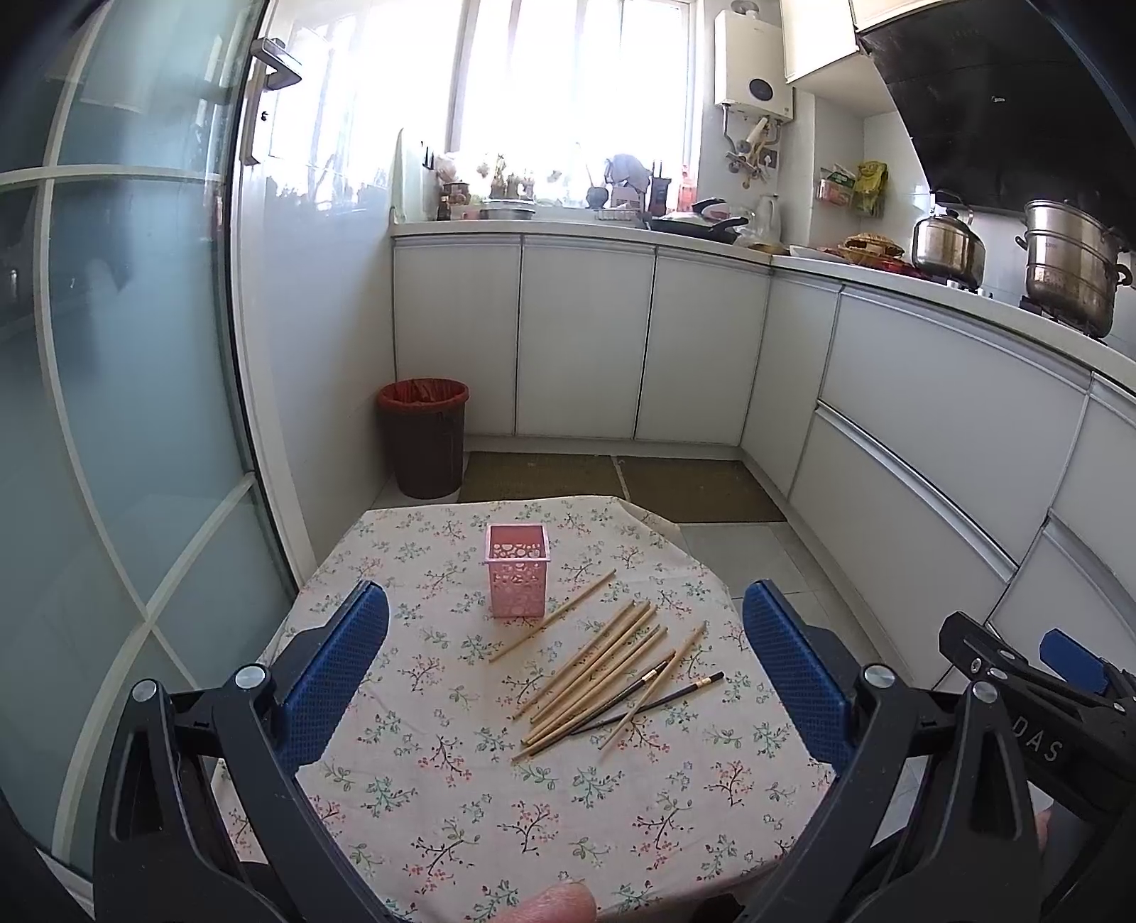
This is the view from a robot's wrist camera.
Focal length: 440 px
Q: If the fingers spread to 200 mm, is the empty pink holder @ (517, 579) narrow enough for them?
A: yep
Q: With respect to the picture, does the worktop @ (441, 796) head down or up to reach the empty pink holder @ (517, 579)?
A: up
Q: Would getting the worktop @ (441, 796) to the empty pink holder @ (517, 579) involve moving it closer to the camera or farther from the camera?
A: farther
